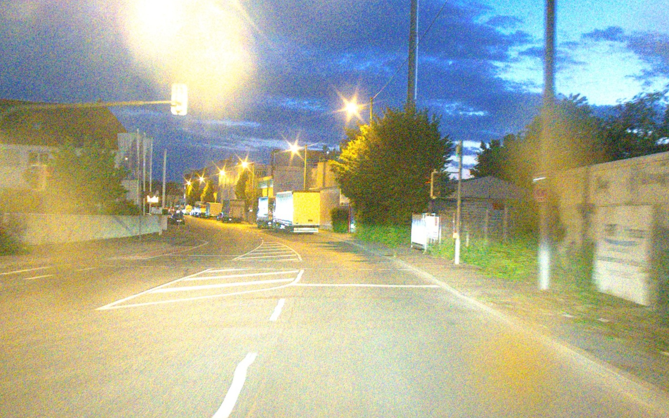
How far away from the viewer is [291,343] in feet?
29.3

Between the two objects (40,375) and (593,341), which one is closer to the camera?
(40,375)

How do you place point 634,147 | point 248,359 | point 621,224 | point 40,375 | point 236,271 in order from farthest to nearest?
point 634,147 > point 236,271 > point 621,224 > point 248,359 > point 40,375

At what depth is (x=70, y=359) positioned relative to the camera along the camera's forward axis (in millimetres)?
7550

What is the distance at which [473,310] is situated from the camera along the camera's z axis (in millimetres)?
12538

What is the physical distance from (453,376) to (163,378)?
2955 millimetres

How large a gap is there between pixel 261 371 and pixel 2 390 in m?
2.46

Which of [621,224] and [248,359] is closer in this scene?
[248,359]

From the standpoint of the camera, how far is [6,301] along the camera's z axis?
42.9 ft

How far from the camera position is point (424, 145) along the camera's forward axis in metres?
38.4

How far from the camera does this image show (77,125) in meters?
68.1

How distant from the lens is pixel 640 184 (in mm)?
12688

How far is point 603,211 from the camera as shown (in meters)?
14.3

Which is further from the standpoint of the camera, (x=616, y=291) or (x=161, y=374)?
(x=616, y=291)

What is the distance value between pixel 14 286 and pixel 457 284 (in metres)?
10.6

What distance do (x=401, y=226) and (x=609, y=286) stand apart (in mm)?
26352

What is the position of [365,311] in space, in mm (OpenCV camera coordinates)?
(547, 1763, 12122)

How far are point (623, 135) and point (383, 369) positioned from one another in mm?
32731

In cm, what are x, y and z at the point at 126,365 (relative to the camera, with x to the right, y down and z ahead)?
(-224, 161, 729)

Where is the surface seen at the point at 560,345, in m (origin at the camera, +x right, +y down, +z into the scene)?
(2.89, 1.67, 8.61)

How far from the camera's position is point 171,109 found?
2435 centimetres

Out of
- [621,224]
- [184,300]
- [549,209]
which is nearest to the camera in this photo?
[621,224]

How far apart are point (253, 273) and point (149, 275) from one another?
325 centimetres
